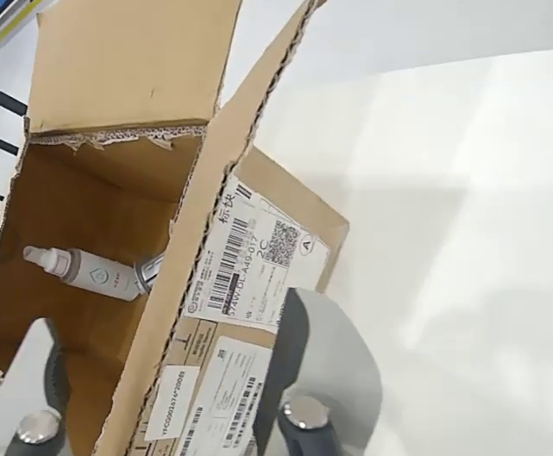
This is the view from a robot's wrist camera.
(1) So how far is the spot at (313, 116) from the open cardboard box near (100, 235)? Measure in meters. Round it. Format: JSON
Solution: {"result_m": 0.26}
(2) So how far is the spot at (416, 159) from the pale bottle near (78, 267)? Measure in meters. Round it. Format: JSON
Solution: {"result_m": 0.31}
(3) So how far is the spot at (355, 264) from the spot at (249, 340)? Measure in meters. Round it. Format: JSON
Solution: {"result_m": 0.10}
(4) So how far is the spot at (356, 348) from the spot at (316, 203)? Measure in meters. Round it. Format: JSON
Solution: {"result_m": 0.21}
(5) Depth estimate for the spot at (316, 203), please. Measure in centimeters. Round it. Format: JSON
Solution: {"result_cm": 30}
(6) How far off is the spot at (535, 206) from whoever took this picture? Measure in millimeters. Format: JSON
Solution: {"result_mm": 281}
